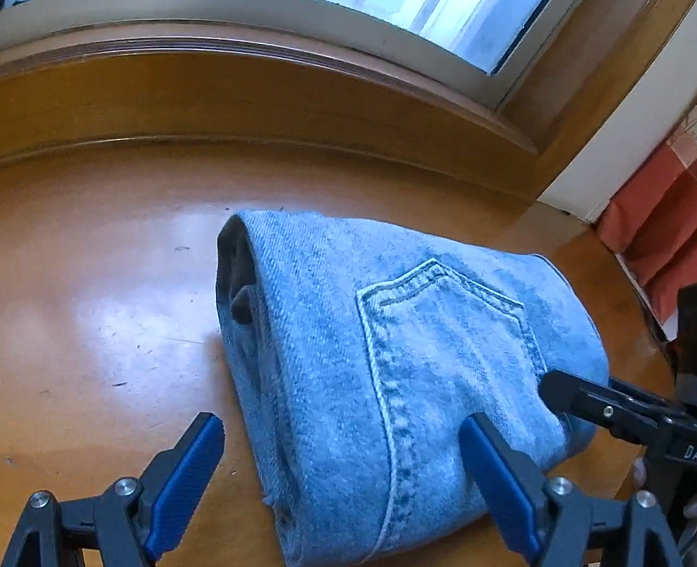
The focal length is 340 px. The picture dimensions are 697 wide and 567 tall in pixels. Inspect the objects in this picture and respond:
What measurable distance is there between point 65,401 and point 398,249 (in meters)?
0.168

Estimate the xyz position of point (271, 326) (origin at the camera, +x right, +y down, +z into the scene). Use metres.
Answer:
(-0.023, 0.012, 0.099)

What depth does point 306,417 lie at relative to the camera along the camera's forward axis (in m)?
0.086

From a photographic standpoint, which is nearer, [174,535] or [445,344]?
[174,535]

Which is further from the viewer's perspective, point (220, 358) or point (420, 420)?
point (220, 358)

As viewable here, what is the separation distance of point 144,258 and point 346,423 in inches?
6.14

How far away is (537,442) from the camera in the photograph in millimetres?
114

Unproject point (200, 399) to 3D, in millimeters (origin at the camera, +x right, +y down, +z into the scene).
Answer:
(-70, 53, 142)

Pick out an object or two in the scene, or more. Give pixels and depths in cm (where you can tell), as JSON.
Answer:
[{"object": "red-patterned curtain", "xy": [680, 209]}, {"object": "wooden table", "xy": [76, 330], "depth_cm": 13.2}, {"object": "wooden sill", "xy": [241, 94]}]

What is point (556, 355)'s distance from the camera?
0.468ft

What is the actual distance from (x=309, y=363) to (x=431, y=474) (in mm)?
52

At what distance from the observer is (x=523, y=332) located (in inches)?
5.64

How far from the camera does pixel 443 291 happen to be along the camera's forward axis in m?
0.134

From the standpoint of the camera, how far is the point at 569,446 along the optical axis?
12.8 centimetres

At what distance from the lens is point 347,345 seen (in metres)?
0.102

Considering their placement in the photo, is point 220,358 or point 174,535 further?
point 220,358

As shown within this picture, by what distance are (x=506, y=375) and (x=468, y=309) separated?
0.032m

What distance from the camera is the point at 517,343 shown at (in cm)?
13.9
